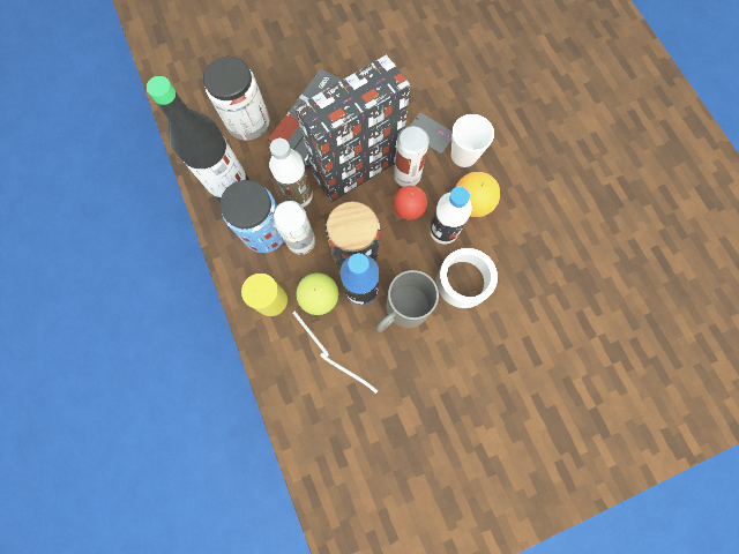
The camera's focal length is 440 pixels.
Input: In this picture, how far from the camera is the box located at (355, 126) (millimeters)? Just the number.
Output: 654
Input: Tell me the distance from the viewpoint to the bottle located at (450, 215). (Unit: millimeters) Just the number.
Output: 706
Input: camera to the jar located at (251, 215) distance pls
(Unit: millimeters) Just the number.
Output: 691
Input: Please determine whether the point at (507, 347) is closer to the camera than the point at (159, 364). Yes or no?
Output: yes
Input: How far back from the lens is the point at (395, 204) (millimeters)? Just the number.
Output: 799
